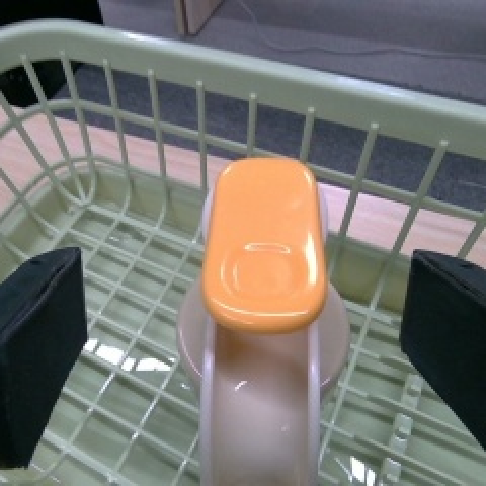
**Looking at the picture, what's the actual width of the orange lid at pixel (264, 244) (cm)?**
2.4

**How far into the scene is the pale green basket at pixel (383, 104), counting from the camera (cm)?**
18.7

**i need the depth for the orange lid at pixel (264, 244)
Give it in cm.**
9.2

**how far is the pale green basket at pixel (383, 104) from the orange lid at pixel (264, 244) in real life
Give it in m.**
0.130

